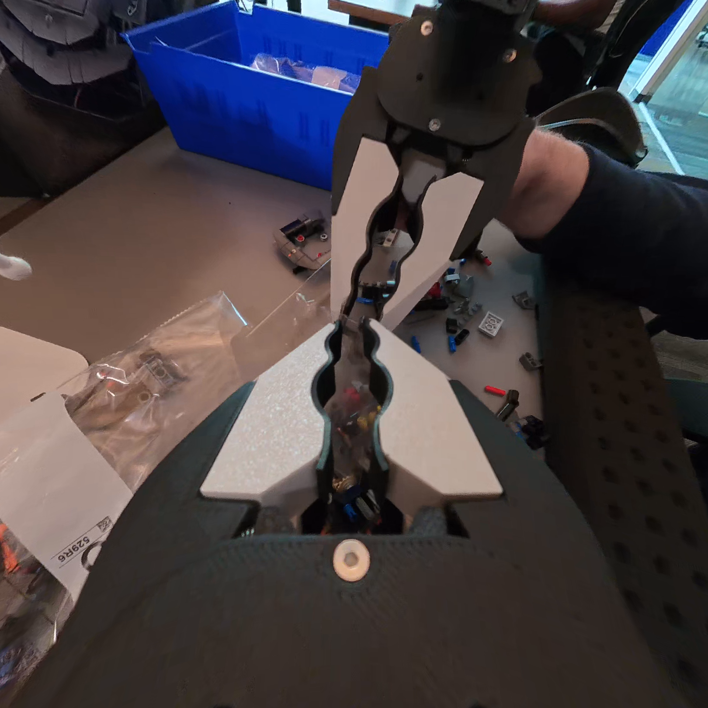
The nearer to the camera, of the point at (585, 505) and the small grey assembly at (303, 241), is the point at (585, 505).
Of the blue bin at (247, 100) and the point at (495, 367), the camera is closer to the point at (495, 367).
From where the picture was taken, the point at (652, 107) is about one hundred fourteen inches away.
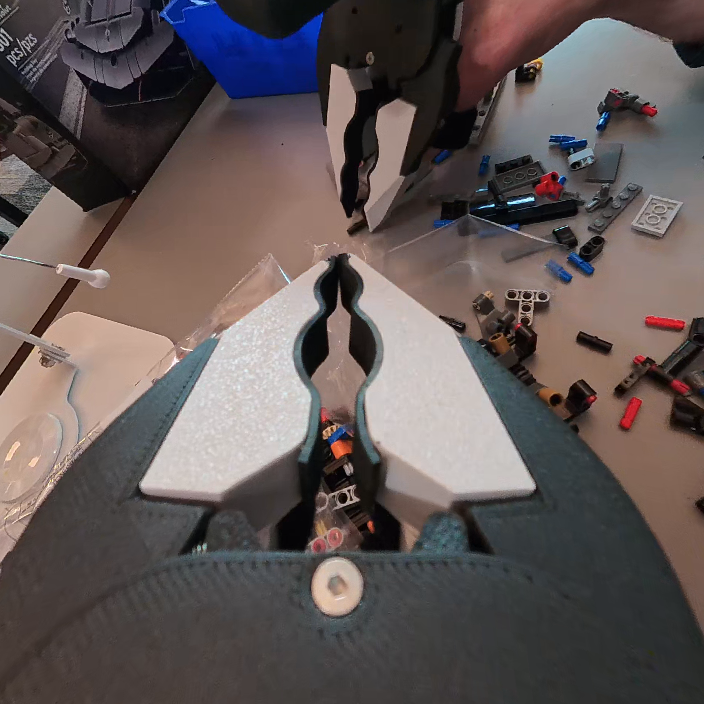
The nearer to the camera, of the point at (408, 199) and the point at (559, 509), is the point at (559, 509).
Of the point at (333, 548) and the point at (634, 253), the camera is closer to the point at (333, 548).
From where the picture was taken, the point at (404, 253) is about eleven inches away.
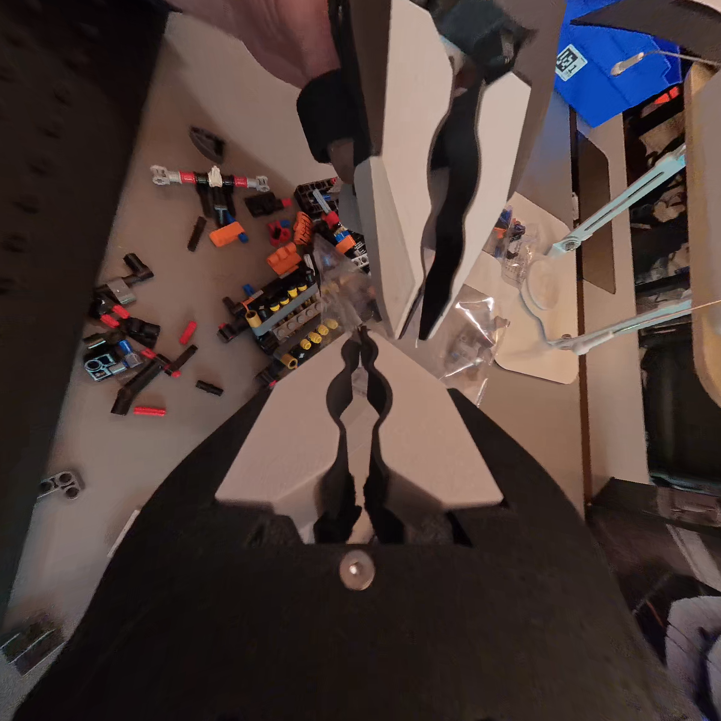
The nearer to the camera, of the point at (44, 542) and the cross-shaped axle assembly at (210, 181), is the point at (44, 542).
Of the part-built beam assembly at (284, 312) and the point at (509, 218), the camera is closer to the part-built beam assembly at (284, 312).
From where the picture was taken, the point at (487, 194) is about five inches away.
